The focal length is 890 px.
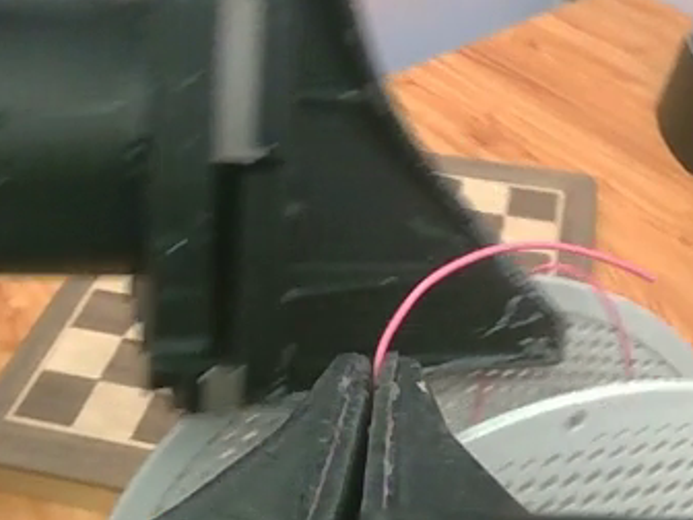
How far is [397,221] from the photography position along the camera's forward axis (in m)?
0.185

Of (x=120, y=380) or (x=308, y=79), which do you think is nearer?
(x=308, y=79)

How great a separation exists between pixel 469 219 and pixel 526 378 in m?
0.047

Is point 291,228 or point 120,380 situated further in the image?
point 120,380

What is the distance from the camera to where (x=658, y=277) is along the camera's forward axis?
534 millimetres

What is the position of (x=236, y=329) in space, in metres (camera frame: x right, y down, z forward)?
(-0.020, 0.013, 0.163)

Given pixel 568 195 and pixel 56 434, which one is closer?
pixel 56 434

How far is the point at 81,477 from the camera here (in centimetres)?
41.2

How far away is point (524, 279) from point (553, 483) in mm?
66

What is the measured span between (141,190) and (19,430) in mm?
316

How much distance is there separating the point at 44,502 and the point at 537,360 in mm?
304

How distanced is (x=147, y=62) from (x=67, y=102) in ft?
0.057

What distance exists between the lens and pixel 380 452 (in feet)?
0.328

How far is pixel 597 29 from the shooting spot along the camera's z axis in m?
0.760

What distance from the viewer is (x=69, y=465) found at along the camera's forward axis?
1.368ft

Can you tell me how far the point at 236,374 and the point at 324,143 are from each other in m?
0.048

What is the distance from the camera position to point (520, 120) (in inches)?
26.07

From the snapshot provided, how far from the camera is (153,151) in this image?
14.5 cm

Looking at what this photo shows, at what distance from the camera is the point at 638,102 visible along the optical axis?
2.225 ft

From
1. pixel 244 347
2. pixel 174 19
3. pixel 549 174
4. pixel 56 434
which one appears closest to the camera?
pixel 174 19

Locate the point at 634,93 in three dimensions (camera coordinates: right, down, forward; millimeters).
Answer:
(227, -131, 685)

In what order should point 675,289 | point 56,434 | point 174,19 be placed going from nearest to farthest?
point 174,19 → point 56,434 → point 675,289

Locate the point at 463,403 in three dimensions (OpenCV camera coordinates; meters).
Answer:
(0.028, 0.034, 0.206)
